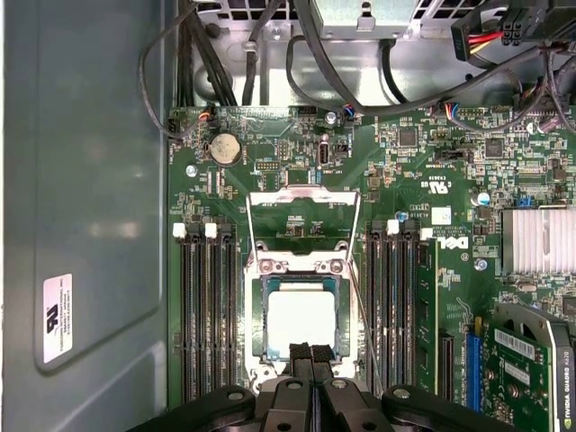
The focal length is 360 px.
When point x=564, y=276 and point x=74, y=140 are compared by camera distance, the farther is point x=564, y=276.
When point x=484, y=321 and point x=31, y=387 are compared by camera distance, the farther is point x=484, y=321.
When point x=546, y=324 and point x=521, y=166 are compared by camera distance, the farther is point x=521, y=166.
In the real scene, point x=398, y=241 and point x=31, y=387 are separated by 20.0 centimeters, point to point.
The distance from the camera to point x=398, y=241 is 23.3 centimeters.
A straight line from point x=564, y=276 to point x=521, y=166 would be 7.9 centimeters long.
